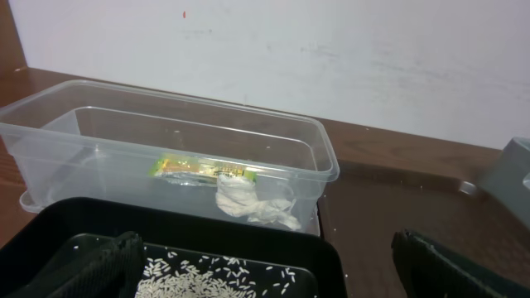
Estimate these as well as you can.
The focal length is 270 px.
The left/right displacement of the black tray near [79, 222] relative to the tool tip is 18.4 centimetres to the left.
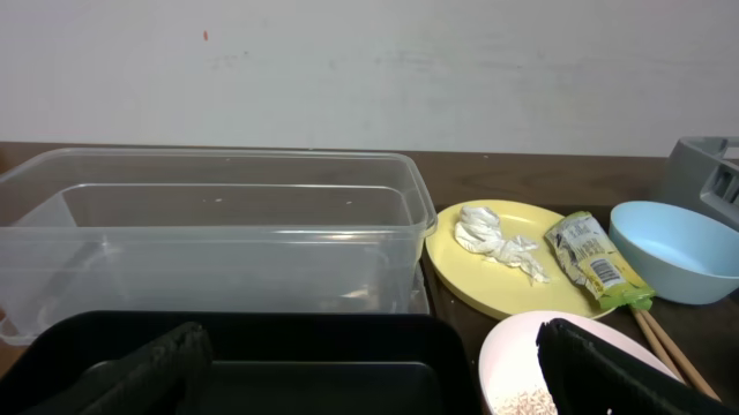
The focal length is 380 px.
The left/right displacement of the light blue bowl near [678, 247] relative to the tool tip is 32.2 centimetres to the right.
